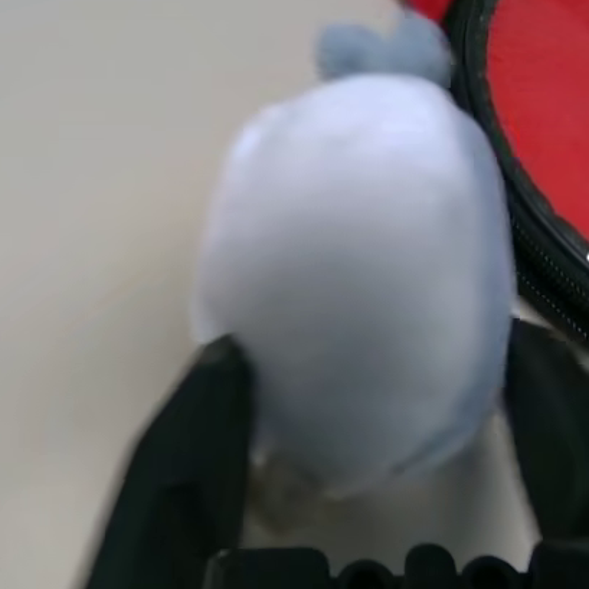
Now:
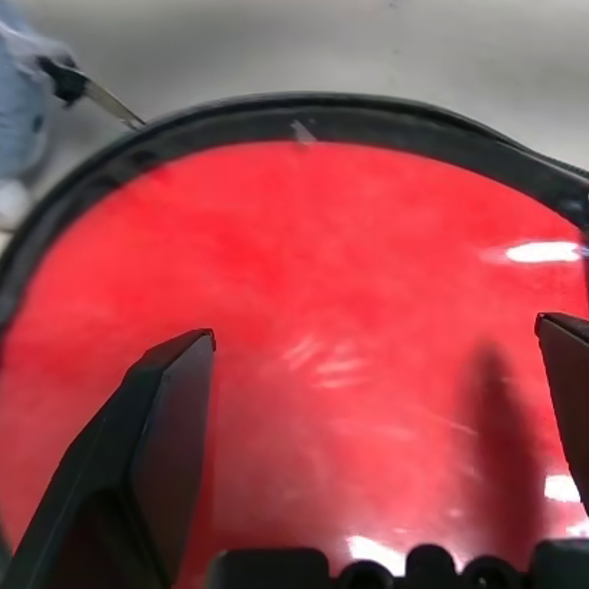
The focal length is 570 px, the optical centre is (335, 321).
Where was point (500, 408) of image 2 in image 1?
out of view
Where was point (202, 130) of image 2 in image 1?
out of view
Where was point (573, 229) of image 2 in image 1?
out of view
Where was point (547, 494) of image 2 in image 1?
out of view
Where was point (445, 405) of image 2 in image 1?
out of view
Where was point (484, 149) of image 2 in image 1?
out of view
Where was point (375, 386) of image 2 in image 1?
out of view
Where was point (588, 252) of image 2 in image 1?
out of view
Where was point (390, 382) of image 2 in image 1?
out of view
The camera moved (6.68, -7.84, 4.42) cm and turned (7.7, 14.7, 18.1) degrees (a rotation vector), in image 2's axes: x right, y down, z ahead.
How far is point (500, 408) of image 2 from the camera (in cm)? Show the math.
In image 1: out of view, so can't triangulate
Estimated depth ≈ 14.8 cm
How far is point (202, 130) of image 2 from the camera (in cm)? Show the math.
In image 1: out of view, so can't triangulate
Estimated depth ≈ 17.0 cm
